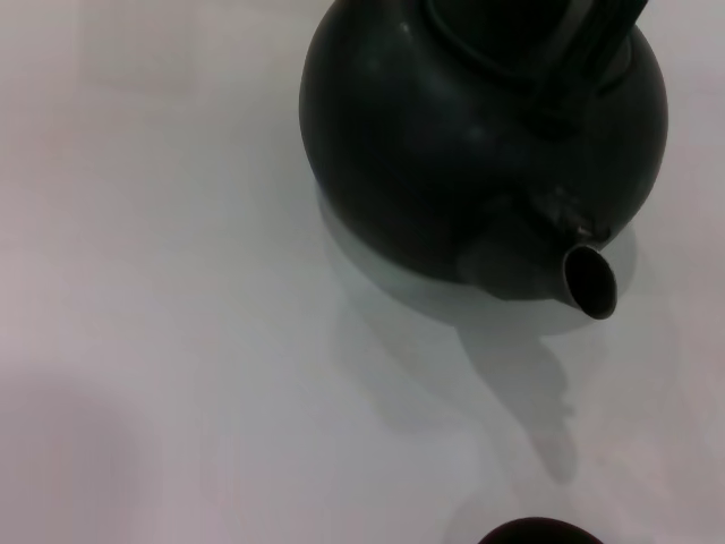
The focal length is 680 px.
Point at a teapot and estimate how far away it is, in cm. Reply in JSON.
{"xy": [484, 136], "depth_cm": 19.0}
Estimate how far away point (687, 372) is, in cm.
26.0
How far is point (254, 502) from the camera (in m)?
0.20
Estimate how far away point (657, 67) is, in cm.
22.4
